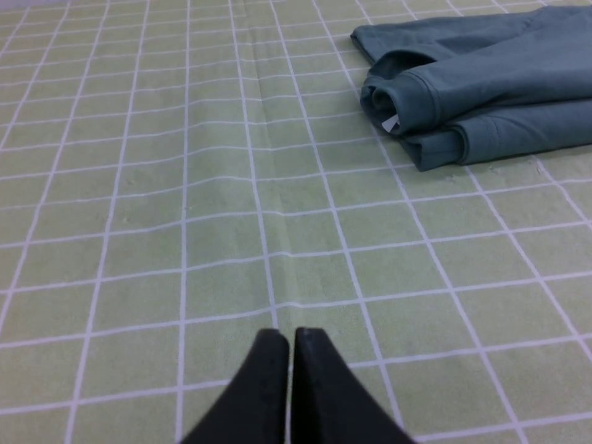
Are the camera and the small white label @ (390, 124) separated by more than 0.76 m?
No
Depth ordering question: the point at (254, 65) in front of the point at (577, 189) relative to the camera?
No
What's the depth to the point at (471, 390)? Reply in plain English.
Looks like 0.250 m.
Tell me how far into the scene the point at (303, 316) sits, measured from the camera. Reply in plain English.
The camera is 0.285 m from the point at (303, 316).
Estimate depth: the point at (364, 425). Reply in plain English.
I'd say 0.078 m.
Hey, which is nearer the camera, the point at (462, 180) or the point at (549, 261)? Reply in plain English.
The point at (549, 261), I think.
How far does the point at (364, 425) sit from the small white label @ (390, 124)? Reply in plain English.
About 0.342 m, straight-line.
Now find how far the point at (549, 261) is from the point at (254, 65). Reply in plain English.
Estimated: 0.323 m.
